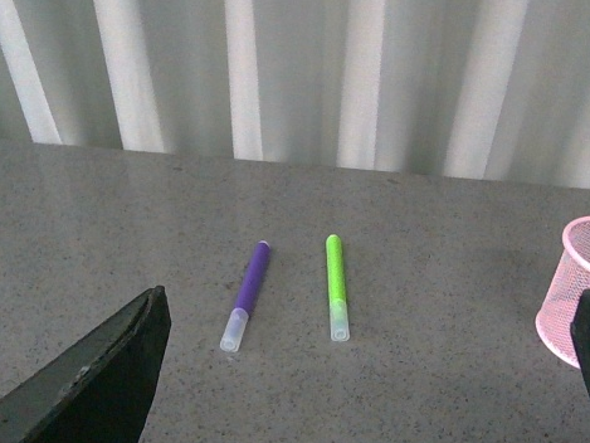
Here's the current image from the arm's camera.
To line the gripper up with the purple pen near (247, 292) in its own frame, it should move 3 in left and 9 in down.
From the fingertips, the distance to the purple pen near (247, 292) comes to 14 in.
